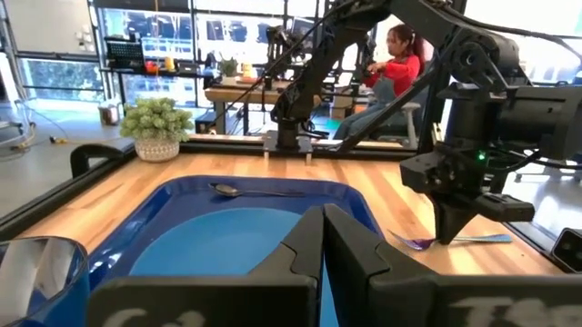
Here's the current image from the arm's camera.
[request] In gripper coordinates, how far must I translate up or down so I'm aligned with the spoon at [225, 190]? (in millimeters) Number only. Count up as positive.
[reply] -163
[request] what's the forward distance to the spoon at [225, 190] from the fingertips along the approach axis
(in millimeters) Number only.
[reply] 379
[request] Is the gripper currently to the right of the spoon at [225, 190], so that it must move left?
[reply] Yes
